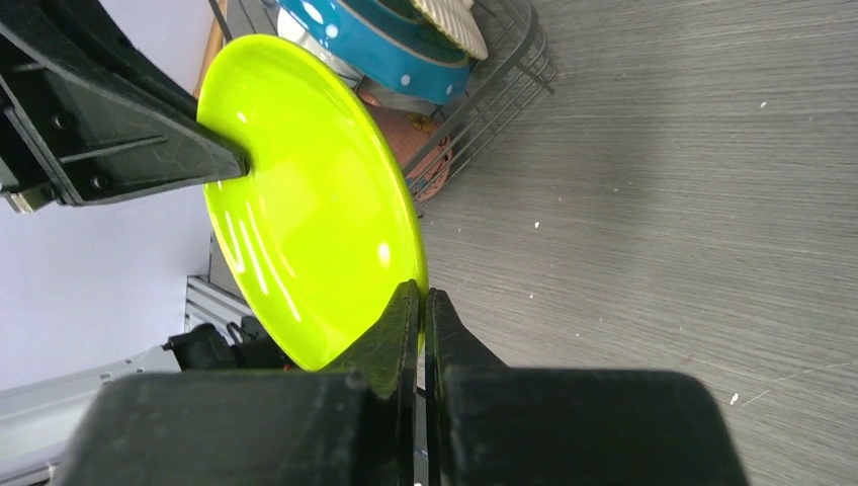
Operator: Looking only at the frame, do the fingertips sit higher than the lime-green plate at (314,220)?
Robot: No.
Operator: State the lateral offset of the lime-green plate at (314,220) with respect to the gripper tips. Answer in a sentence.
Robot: Taken left-right from the claw, the lime-green plate is located 5.1 centimeters left.
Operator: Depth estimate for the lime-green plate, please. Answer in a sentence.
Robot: Seen from the camera, the lime-green plate lies at a depth of 20.2 centimeters.
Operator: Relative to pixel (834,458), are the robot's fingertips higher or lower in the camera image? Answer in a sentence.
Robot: The robot's fingertips are higher in the camera image.
